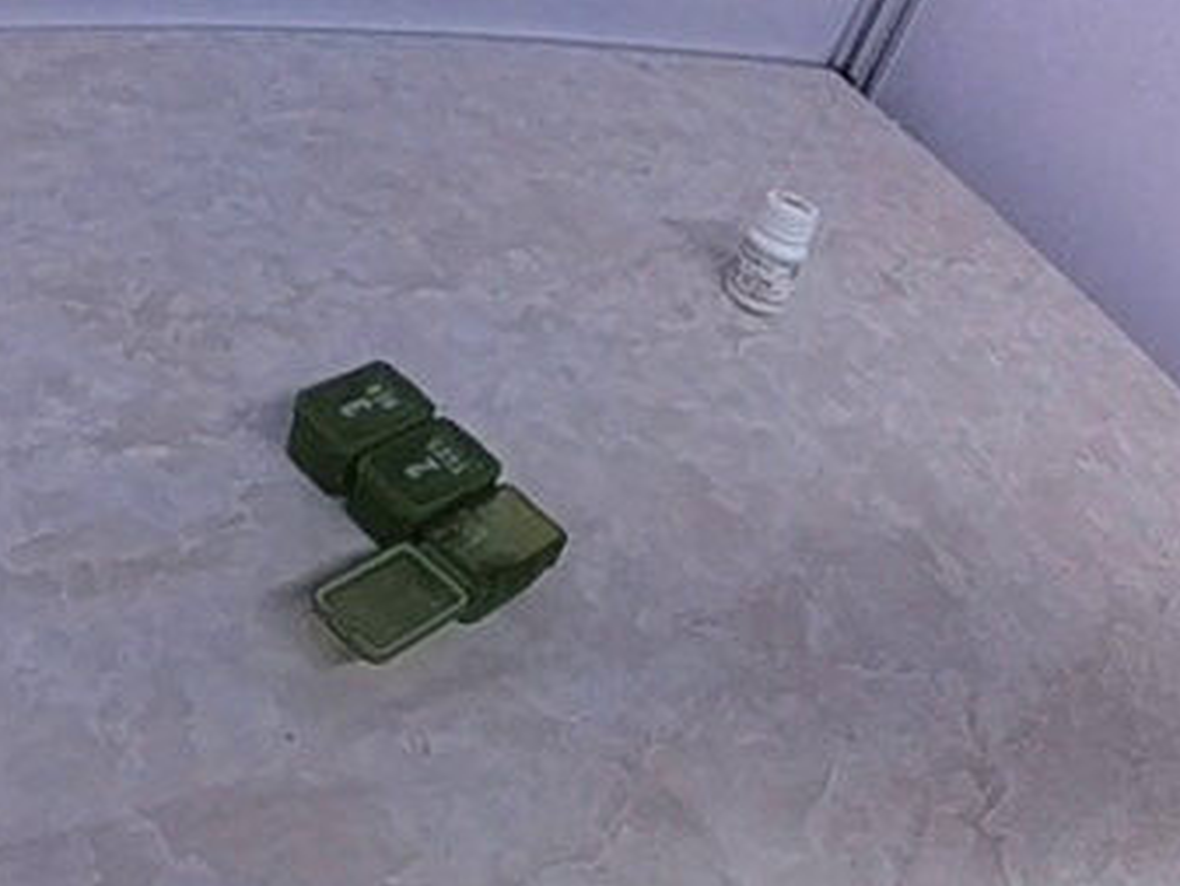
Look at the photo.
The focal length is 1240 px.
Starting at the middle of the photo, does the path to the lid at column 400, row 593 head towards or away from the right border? away from
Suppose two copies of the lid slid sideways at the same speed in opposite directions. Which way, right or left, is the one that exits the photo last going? right
